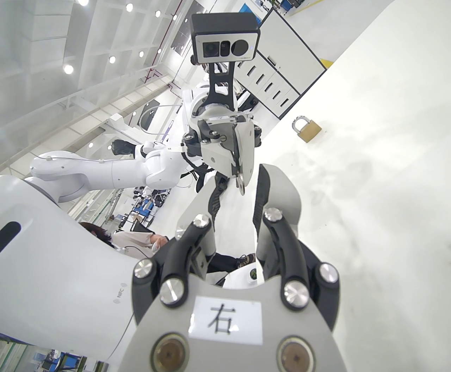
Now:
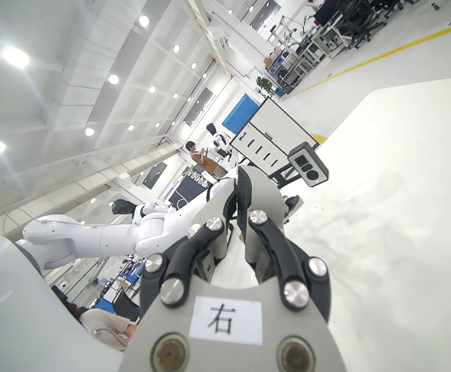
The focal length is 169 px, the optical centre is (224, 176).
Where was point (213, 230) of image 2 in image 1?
moved
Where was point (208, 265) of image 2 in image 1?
on the gripper
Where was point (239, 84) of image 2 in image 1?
out of view
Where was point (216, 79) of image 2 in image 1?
out of view
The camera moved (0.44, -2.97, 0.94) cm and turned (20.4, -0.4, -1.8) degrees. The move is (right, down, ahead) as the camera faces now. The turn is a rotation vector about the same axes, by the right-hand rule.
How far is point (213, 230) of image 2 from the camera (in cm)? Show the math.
Match in image 1: it moved, so can't triangulate
Estimated depth ≈ 9.5 cm
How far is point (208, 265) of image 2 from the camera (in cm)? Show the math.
Match in image 1: it moves with the camera, so can't triangulate
Estimated depth ≈ 9.6 cm
